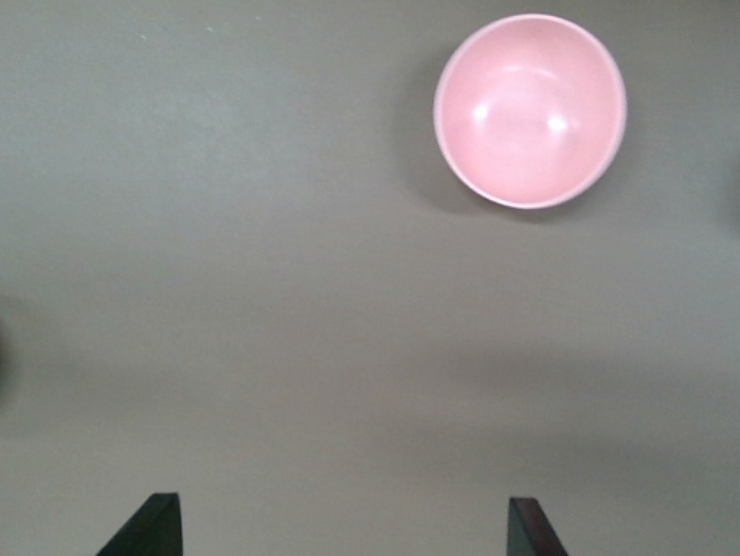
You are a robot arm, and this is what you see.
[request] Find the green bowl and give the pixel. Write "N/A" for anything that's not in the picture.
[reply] N/A
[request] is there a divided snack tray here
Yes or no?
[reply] No.
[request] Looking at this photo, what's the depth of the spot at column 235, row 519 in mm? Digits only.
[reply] 514
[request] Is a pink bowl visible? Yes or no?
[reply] Yes.
